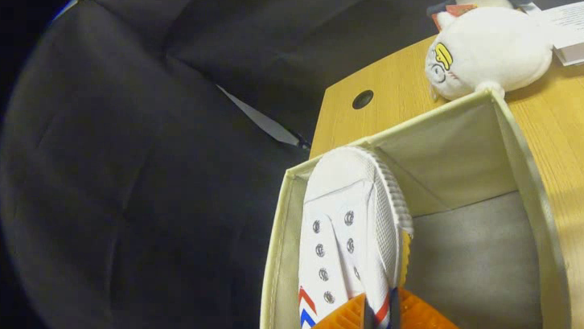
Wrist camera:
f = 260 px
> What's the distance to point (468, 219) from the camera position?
Approximately 0.242 m.
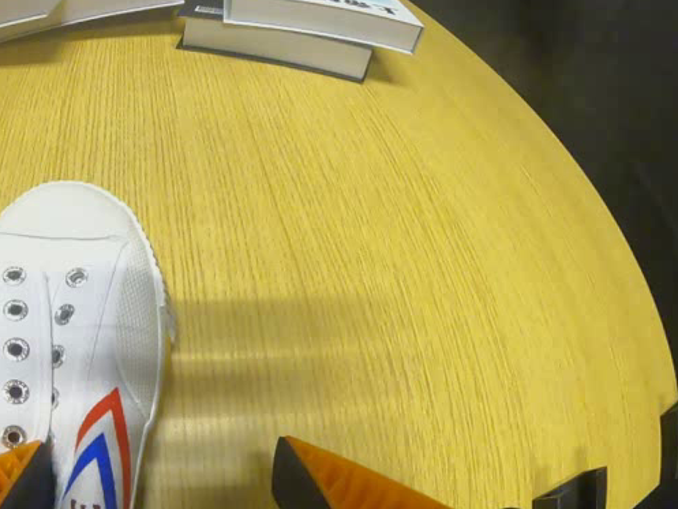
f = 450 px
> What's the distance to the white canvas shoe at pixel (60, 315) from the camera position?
Approximately 0.139 m.
